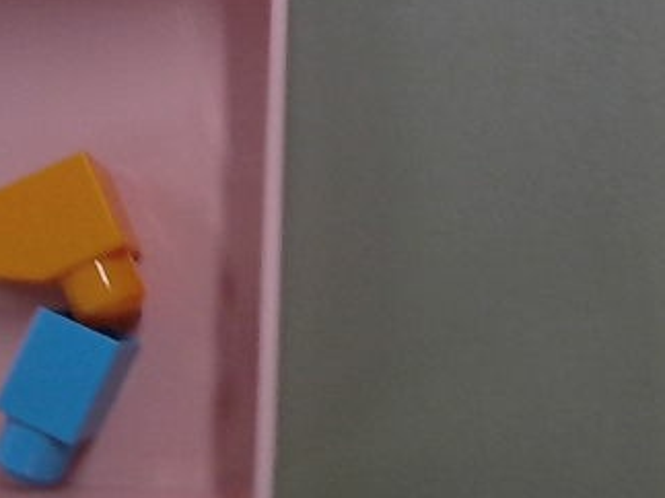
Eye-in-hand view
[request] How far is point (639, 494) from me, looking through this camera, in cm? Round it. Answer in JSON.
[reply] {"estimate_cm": 35}
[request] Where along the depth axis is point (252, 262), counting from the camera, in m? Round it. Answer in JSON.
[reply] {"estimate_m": 0.36}
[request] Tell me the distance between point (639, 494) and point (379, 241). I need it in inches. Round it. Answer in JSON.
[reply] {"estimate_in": 5}
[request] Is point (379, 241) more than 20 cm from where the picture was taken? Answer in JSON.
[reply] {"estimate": true}
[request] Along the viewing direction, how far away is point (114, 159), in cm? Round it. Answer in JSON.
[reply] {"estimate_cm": 37}
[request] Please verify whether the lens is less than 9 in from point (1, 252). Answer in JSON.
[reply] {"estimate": false}
